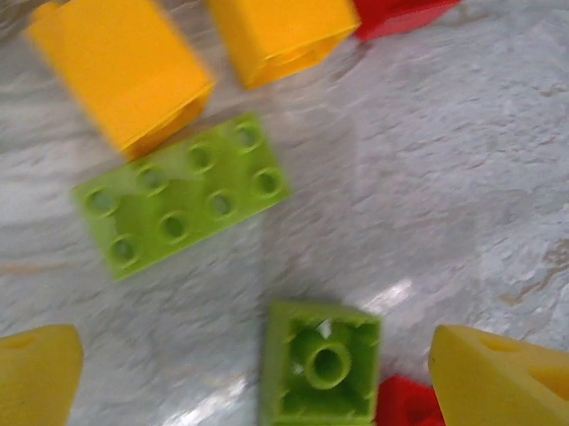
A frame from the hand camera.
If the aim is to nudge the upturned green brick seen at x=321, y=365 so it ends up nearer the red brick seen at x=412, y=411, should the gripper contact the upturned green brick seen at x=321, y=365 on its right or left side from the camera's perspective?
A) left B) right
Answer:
A
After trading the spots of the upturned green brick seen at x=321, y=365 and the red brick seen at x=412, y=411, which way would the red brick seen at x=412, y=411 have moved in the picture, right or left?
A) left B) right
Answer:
A
